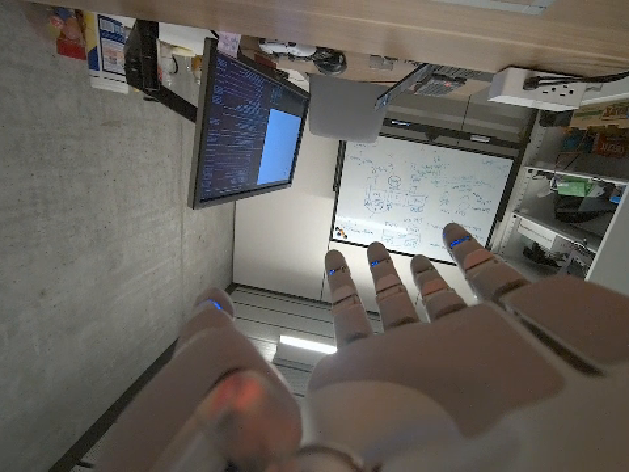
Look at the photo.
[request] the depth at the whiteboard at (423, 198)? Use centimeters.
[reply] 212.3 centimeters
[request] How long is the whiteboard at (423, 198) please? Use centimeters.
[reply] 113.7 centimeters
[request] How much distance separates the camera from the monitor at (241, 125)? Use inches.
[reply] 33.3 inches
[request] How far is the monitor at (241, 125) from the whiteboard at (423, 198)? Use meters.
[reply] 1.577 meters
